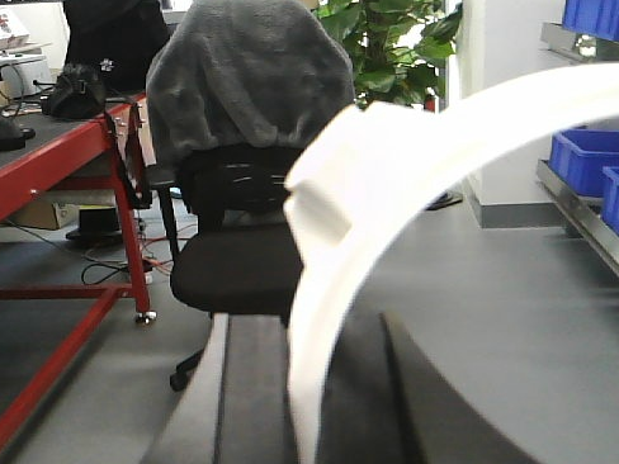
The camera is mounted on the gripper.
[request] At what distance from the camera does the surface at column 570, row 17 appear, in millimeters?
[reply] 1945 mm
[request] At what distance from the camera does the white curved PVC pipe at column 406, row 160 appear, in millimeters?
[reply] 90 mm
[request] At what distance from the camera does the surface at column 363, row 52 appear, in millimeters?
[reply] 2822 mm
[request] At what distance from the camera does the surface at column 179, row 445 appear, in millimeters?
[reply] 78 mm
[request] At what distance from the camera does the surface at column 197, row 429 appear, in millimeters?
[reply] 81 mm
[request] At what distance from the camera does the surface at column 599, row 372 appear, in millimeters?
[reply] 1792 mm
